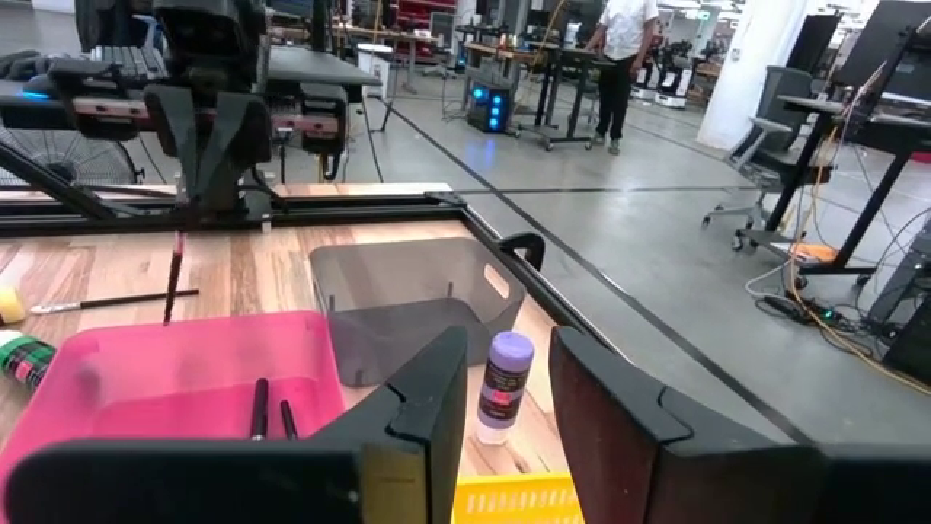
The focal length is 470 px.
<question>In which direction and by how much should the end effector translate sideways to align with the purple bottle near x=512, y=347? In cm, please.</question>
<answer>Right 2.5 cm.</answer>
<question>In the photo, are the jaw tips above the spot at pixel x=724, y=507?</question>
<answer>Yes.</answer>
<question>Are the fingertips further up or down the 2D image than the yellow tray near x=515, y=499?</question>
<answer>Up.</answer>
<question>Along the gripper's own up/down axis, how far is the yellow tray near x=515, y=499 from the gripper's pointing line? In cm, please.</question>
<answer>Down 19.7 cm.</answer>
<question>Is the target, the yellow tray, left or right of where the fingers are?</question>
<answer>Right.</answer>
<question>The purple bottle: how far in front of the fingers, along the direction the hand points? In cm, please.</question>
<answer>21.9 cm.</answer>
